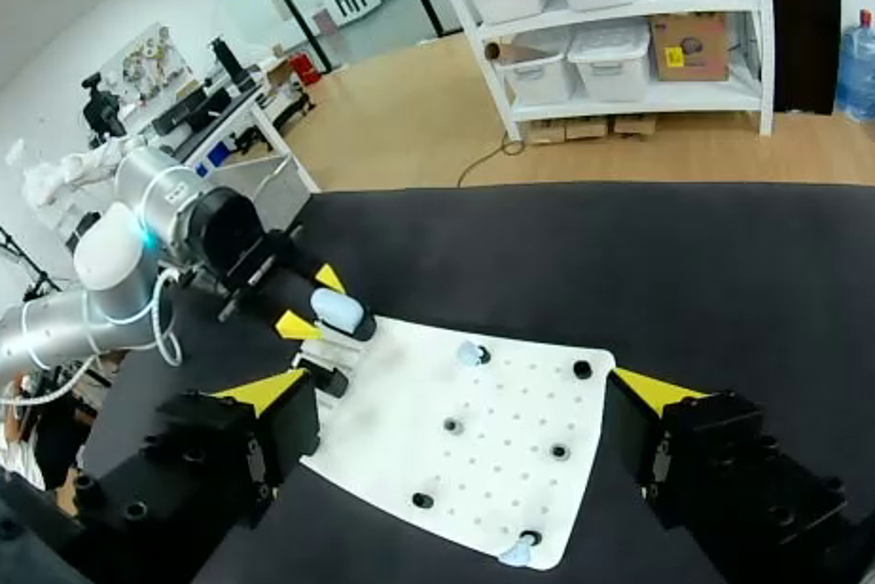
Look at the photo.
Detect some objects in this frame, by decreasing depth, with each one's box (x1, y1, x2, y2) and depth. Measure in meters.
- cardboard box: [527, 119, 566, 144]; 1.739 m
- cardboard box: [566, 116, 608, 140]; 1.650 m
- white storage bin: [496, 28, 580, 106]; 1.553 m
- cardboard box: [614, 114, 657, 135]; 1.546 m
- white storage bin: [568, 19, 650, 102]; 1.328 m
- cardboard box: [652, 13, 729, 82]; 1.282 m
- white metal shelf: [511, 63, 761, 123]; 1.265 m
- white pegboard: [303, 319, 614, 571]; 0.254 m

